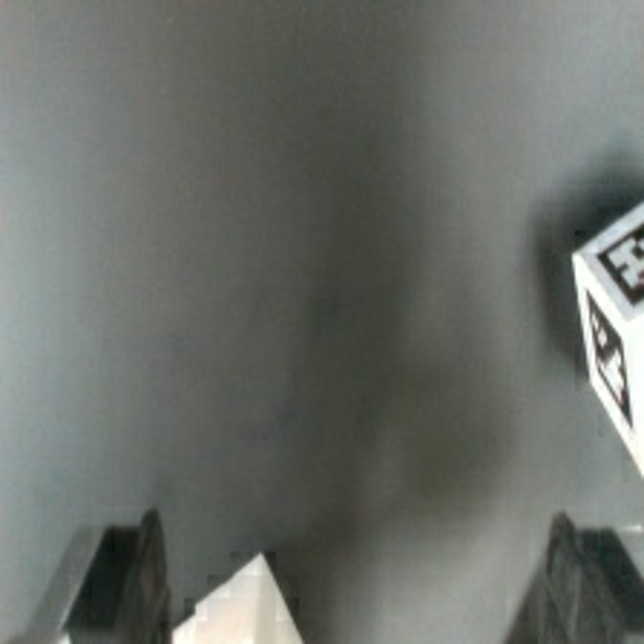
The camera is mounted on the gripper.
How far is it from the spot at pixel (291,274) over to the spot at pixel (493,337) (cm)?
That's roughly 6.9 cm.
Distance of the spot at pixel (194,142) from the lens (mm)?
Roughly 135 mm.
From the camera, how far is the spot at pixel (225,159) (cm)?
Maybe 13.7 cm.
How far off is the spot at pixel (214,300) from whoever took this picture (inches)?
Roughly 5.8 in from the viewpoint.
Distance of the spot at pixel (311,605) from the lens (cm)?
Estimated at 18.2 cm.
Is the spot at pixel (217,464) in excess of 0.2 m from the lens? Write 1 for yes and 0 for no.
0
